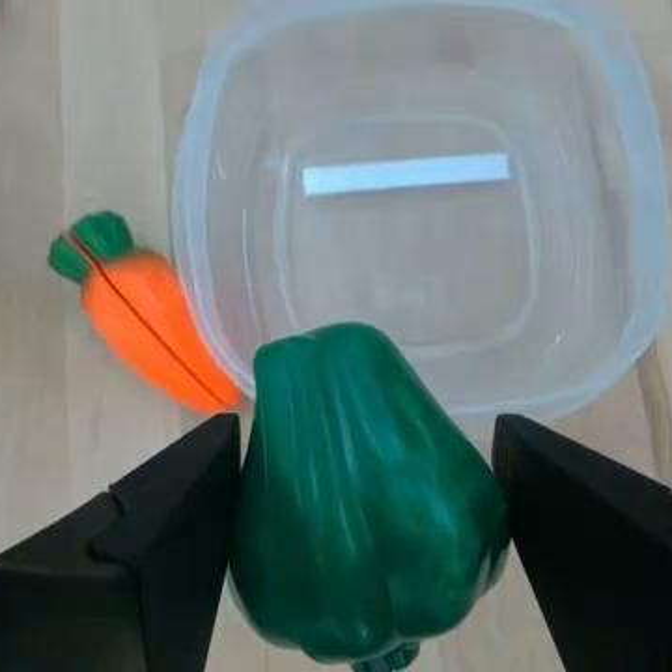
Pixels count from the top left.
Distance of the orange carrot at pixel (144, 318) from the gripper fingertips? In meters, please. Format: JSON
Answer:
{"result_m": 0.134}
